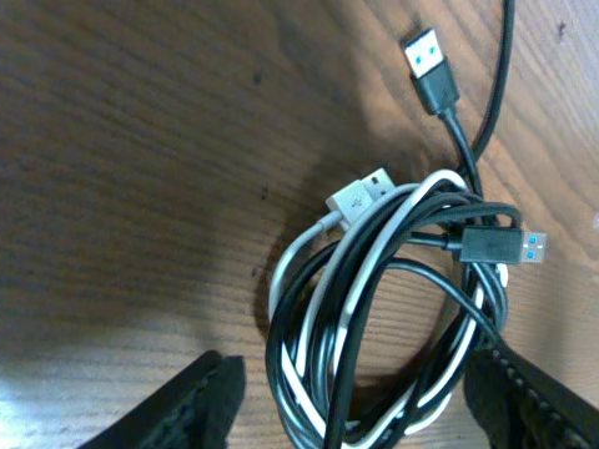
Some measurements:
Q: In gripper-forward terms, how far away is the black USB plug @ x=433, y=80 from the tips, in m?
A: 0.090 metres
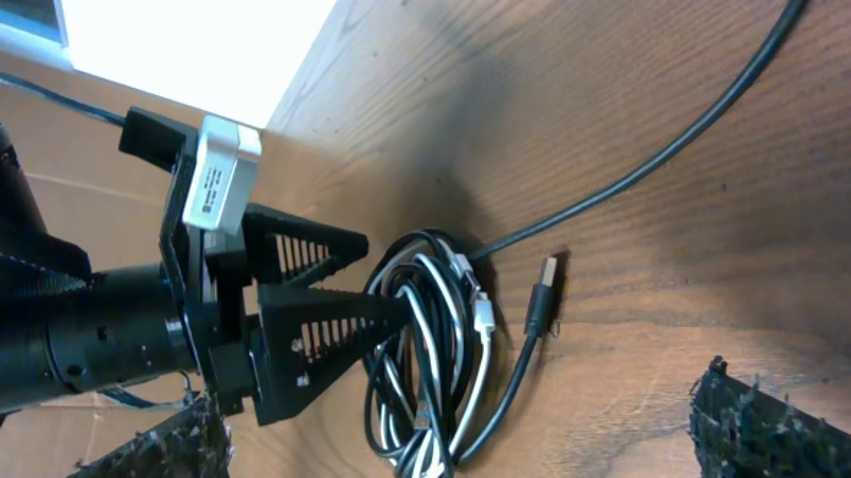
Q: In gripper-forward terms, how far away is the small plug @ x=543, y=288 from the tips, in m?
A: 0.103 metres
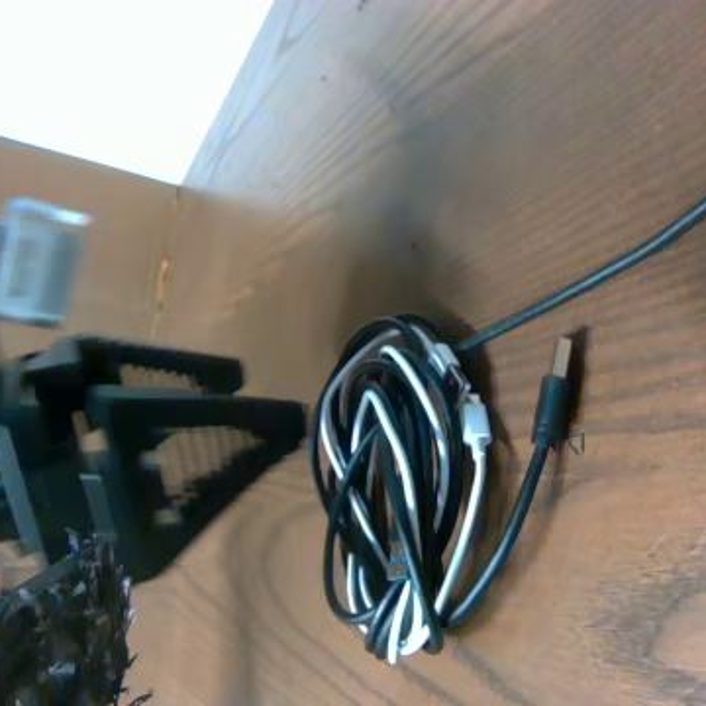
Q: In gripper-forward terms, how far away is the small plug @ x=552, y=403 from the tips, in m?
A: 0.102 metres
